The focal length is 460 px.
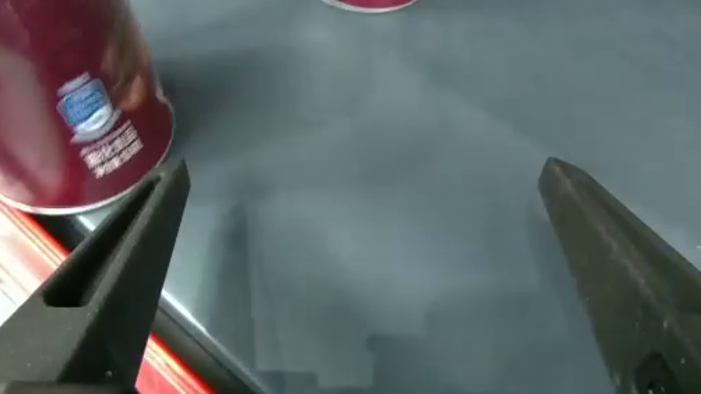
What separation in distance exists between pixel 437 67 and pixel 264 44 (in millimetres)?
76

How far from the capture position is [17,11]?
0.093m

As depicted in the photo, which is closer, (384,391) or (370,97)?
(384,391)

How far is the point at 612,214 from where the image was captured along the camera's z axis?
0.100 meters

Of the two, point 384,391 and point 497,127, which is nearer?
point 384,391

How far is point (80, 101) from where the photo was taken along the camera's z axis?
118 millimetres

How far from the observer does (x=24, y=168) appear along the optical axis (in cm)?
12.5

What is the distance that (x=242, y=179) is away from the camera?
0.161 meters

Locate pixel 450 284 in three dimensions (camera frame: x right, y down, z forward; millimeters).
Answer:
(32, 29, 153)

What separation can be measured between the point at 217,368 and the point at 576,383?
10.8 cm

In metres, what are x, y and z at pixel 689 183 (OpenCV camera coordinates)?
(0.137, -0.005, 0.192)

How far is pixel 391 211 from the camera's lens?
16.4 centimetres

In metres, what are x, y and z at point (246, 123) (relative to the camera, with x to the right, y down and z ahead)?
(-0.040, -0.028, 0.174)

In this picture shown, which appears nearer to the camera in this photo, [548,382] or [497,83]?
[548,382]

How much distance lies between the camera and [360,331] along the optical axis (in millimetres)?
141

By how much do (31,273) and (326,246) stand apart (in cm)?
10.0

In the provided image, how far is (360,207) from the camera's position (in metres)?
0.163

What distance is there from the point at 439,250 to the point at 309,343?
2.13 inches

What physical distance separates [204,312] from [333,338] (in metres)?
0.039

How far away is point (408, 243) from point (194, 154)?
0.272 ft

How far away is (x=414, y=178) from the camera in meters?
0.172
